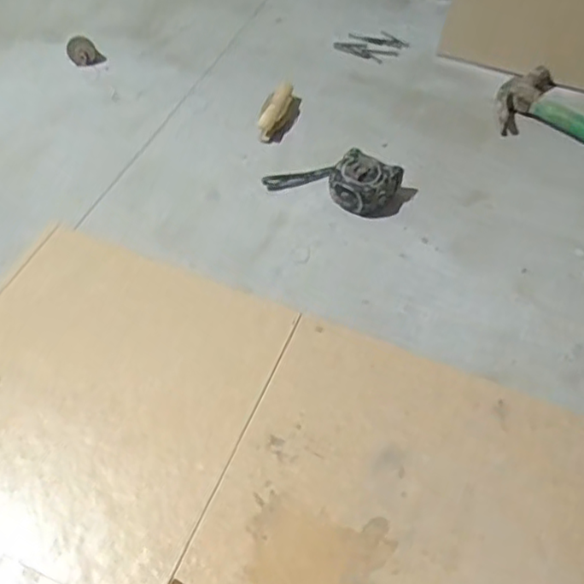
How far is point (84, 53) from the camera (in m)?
0.838
